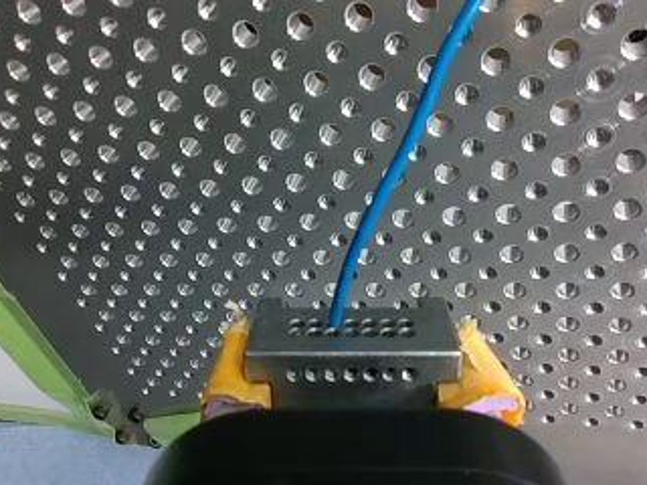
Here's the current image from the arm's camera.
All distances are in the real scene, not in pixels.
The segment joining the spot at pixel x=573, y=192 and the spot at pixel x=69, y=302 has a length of 27.0 centimetres.
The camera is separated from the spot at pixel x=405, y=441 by 7.8 centimetres.
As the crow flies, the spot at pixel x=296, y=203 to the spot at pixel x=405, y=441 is 18.1 centimetres.
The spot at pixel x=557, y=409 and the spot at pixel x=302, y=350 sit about 22.8 centimetres from each other.
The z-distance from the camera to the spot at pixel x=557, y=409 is 29.6 centimetres.
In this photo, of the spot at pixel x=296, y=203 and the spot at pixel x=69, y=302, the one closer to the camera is the spot at pixel x=296, y=203.
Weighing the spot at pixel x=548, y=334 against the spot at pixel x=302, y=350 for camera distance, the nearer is the spot at pixel x=302, y=350.
